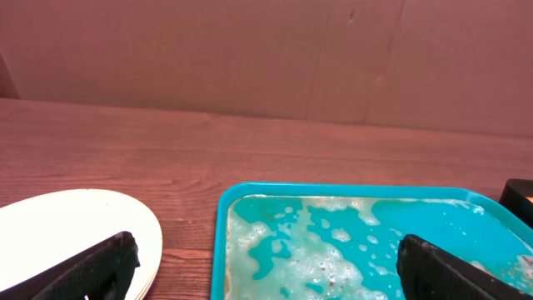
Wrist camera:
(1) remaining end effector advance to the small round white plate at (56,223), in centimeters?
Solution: 15.4 cm
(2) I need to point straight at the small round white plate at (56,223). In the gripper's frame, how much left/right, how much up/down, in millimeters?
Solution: left by 228 mm / down by 126 mm
